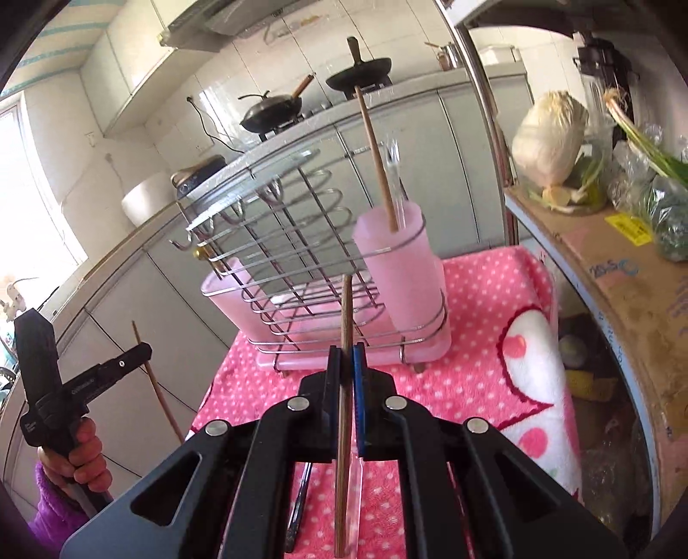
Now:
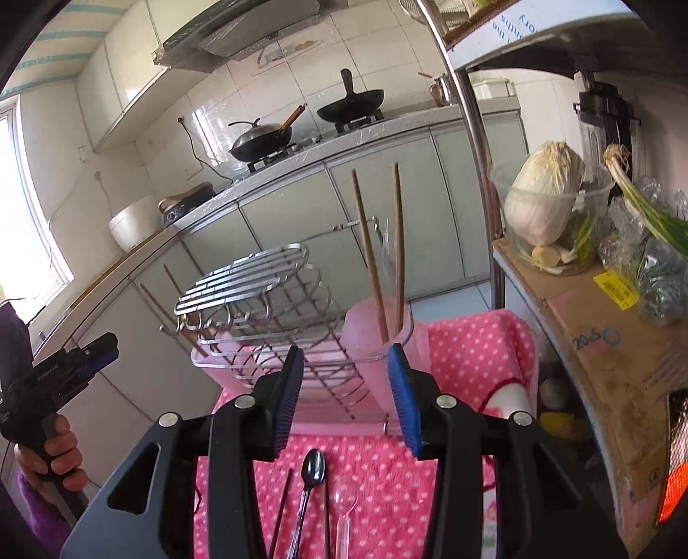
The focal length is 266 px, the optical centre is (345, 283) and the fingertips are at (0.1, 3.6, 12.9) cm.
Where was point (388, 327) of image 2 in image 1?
[397, 218]
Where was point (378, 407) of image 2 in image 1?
[393, 327]
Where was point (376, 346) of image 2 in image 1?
[384, 235]
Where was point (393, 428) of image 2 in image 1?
[410, 354]
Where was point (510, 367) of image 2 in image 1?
[529, 295]
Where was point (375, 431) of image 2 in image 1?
[391, 359]
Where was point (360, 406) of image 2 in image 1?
[373, 327]
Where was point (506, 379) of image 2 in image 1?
[526, 306]
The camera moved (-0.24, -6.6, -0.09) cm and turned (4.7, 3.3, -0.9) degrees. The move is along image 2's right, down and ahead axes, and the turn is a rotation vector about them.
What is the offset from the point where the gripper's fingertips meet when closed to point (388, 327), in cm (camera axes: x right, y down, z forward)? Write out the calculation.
Match in image 1: (397, 218)
Lens distortion: small
Corrected for the turn = (397, 218) rotated by (-4.7, -3.3, 0.9) degrees = (381, 242)
Disparity in y = 242 - 327 = -85 px
Pixels from centre = 242 - 283 = -41 px
Depth = (focal length × move down - pixels from centre × move ahead) / disparity = (266 × (-6.6) - (-41) × (-0.09)) / (-85) = (-1755.6 - 3.69) / (-85) = -1759.29 / (-85) = 20.7 cm
Right of the camera = (x - centre x) × depth / focal length = (388 - 345) × 20.7 / 266 = 3.3 cm
Down from the camera = (y - centre y) × depth / focal length = (327 - 283) × 20.7 / 266 = 3.4 cm
From the fingertips = (right, down, depth) - fingertips = (3.3, 3.4, 20.7) - (0.1, 3.6, 12.9) = (3.2, -0.2, 7.8) cm
Between the fingers? no
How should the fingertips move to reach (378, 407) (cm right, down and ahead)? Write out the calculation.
Match in image 1: (393, 327)
Lens distortion: too large to triangulate
Estimated depth ≈ 28.1 cm
Right of the camera ≈ 3.8 cm
Down from the camera ≈ 14.3 cm
From the fingertips = (right, down, depth) - fingertips = (3.8, 14.3, 28.1) - (0.1, 3.6, 12.9) = (3.7, 10.7, 15.2) cm
Between the fingers? no
